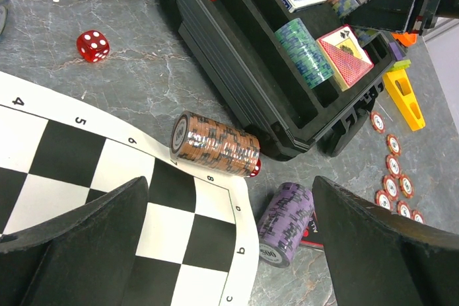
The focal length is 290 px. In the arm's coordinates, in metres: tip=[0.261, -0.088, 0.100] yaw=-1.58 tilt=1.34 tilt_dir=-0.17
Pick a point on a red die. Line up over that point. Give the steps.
Red die: at (94, 47)
Spot straight below the gripper: (172, 209)
Gap right in the image: about -0.072 m
Gap up in the image: about 0.112 m
Image right, in the arm's axes = (cos(yaw), sin(yaw)) = (cos(-1.58), sin(-1.58)) = (-0.009, -1.000)
Image up, in the arm's axes = (-sin(yaw), cos(yaw)) = (1.000, -0.009)
Move = gap right * image right + gap up * image up = -0.072 * (-0.009, -1.000) + 0.112 * (1.000, -0.009) = (0.113, 0.071) m
Goal = tip + move = (0.261, -0.088) + (0.113, 0.071) = (0.374, -0.017) m
Length of the move = sqrt(0.113^2 + 0.071^2) = 0.133 m
Lined up to begin with (within 0.02 m)? 0.133 >= 0.02, so no
